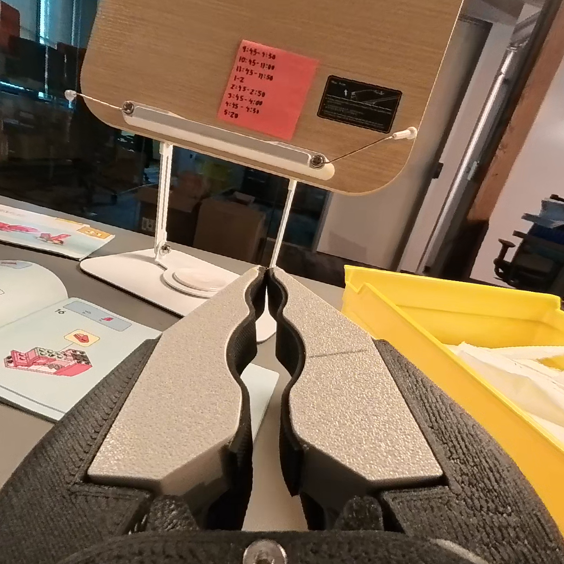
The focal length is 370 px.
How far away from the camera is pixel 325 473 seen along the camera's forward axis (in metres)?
0.067

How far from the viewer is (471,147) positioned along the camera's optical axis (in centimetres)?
392.3

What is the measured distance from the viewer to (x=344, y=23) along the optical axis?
36.6 centimetres

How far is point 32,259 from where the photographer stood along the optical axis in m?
0.381

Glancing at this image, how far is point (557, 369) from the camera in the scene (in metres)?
0.277

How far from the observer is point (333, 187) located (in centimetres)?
36.1

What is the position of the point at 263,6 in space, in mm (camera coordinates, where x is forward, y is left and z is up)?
(373, 20, 260)

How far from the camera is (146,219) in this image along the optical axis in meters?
3.067

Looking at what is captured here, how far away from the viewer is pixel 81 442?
67mm

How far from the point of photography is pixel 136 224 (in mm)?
3218

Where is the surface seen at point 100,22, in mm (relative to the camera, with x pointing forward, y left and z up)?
(389, 186, 262)

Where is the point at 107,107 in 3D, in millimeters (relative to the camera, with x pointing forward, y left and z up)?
(384, 179, 176)
